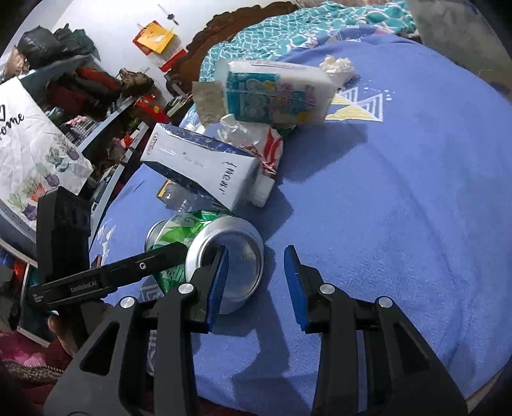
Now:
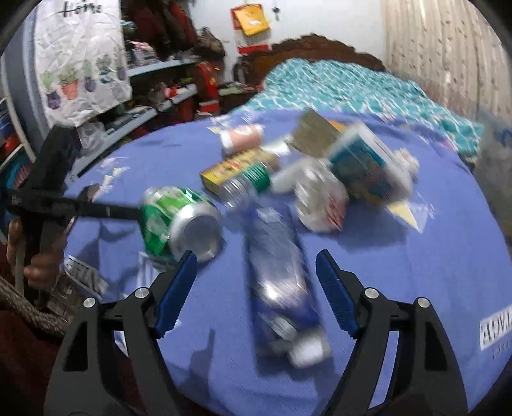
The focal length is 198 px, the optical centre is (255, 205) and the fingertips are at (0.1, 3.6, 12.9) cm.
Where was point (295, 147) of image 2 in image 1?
[208, 122]
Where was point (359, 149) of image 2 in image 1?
[239, 82]
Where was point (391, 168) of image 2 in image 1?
[290, 75]
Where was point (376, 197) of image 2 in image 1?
[302, 113]
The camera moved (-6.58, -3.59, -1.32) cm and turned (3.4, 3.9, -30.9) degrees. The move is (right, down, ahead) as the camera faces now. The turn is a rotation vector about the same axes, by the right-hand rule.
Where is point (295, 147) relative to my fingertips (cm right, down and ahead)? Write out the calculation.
In image 1: (208, 122)
Lens distortion: small
Corrected for the turn = (208, 122) rotated by (-3.4, -3.9, 30.9) degrees = (241, 119)
Parallax in x = 241 - 295 = -54 px
Pixels from centre = 241 - 255 = -14 px
Depth = (focal length × move right - pixels from centre × move ahead) / parallax = (198 × (-6.58) - (-14) × (-1.32)) / (-54) = (-1302.84 - 18.48) / (-54) = -1321.32 / (-54) = 24.5 cm
Right of the camera ≈ 5.1 cm
Down from the camera ≈ -7.6 cm
Offset = (right, down, depth) - fingertips = (5.1, -7.6, 24.5) - (0.1, 3.6, 12.9) = (5.0, -11.2, 11.6) cm
Is that point where the fingertips would close? no
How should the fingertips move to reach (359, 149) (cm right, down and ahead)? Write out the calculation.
In image 1: (239, 82)
Lens distortion: too large to triangulate
Estimated depth ≈ 16.0 cm
Right of the camera ≈ 9.7 cm
Down from the camera ≈ -5.2 cm
Offset = (right, down, depth) - fingertips = (9.7, -5.2, 16.0) - (0.1, 3.6, 12.9) = (9.6, -8.8, 3.1) cm
Is that point where the fingertips would close? no
